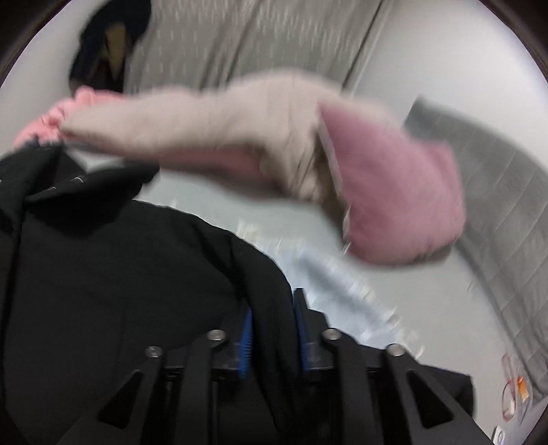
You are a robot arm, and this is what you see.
1. Please report the distance between the lens and the spot at (179, 365). In m, please.
0.064 metres.
2. Where along the depth axis is the spot at (457, 225), counting from the camera? In m, please.
0.490 metres.
3. Tell me the distance from the viewpoint to the spot at (409, 97). In m, please.
1.083 metres.
4. Is it more than 0.16 metres from the camera to the spot at (202, 213)? (yes/no)
Yes.
5. Give the depth of the spot at (382, 99) relative to the camera. In m, please.
1.349 metres.
6. ok so the spot at (411, 329) and the spot at (167, 186), which one is further away from the camera in this shot
The spot at (167, 186).
7. If you measured straight from the spot at (457, 225) to the spot at (202, 213) with a ruler, what would you get? In m, please.
0.718 metres.
